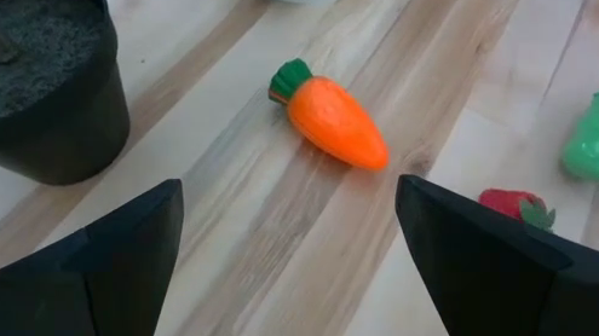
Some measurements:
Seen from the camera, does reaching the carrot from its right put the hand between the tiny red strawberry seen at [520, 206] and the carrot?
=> Yes
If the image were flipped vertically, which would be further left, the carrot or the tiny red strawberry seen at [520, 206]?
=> The carrot
